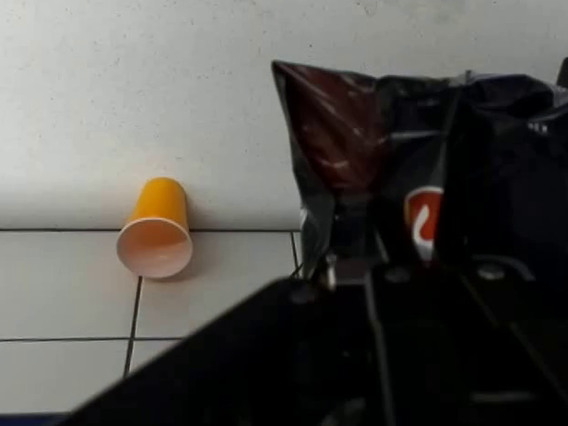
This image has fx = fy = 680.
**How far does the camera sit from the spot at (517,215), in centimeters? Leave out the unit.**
16.0

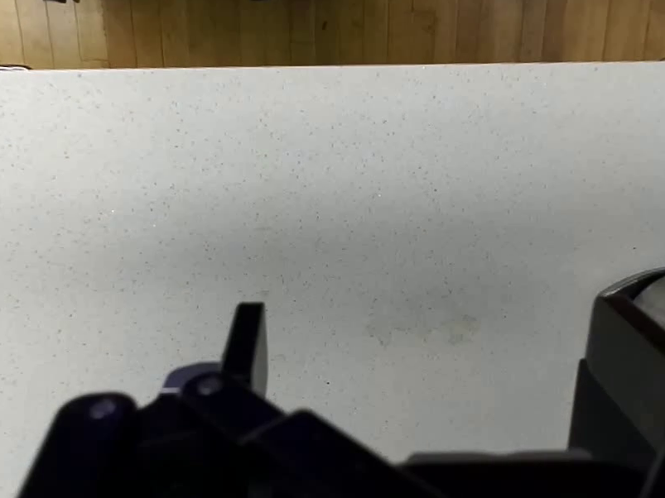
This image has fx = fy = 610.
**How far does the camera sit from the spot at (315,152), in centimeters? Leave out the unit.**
61.6

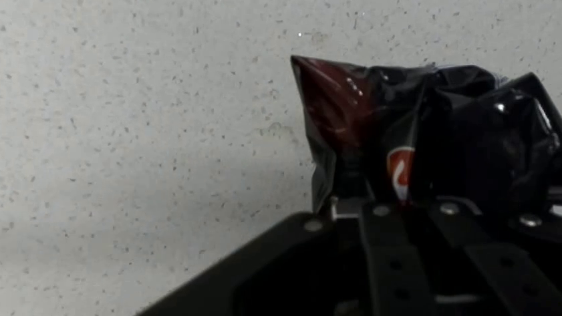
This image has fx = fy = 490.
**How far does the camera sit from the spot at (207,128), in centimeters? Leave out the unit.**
29.6

